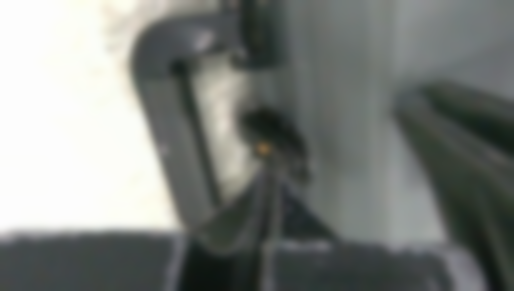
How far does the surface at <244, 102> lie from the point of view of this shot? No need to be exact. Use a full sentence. The distance from the camera to the surface at <244, 102> is 214 millimeters.
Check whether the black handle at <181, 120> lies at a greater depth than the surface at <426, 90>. yes
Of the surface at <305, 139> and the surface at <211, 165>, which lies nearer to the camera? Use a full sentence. Between the surface at <305, 139> and the surface at <211, 165>, the one closer to the camera is the surface at <305, 139>.
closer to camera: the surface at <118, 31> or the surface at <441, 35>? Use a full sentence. Looking at the surface at <118, 31> and the surface at <441, 35>, the camera sits closer to the surface at <441, 35>.
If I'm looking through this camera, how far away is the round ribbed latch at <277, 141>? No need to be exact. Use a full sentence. In this image, the depth of the round ribbed latch at <277, 141> is roughly 172 millimeters.
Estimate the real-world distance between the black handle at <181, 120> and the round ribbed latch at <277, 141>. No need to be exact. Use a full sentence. A straight line from the black handle at <181, 120> to the round ribbed latch at <277, 141> would be 49 millimeters long.
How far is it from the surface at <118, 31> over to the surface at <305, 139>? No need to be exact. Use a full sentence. The 3D distance between the surface at <118, 31> and the surface at <305, 139> comes to 103 millimeters.
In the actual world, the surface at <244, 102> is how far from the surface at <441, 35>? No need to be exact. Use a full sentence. distance from the surface at <244, 102> to the surface at <441, 35> is roughly 119 millimeters
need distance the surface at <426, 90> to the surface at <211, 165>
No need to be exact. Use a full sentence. In the real scene, the surface at <426, 90> and the surface at <211, 165> are separated by 118 millimeters, point to point.
